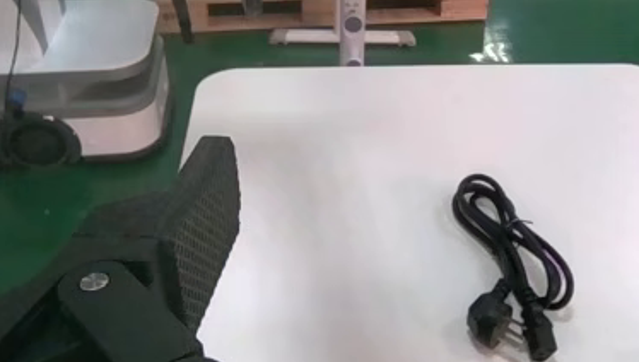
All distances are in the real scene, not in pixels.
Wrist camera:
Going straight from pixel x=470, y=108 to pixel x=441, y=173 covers 11.9 centimetres.
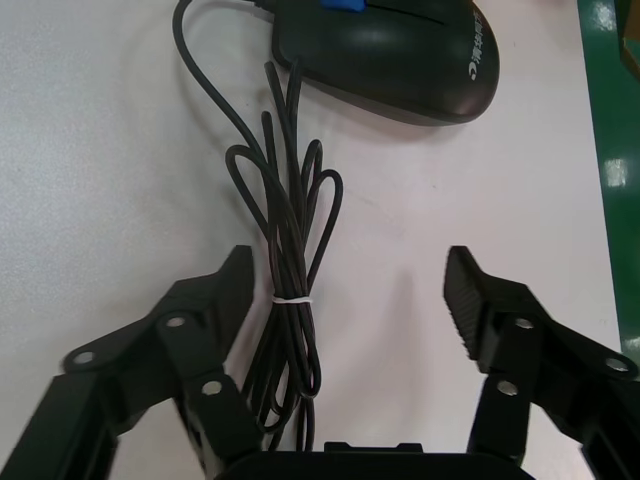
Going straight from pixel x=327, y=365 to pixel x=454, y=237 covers 8.5 centimetres.
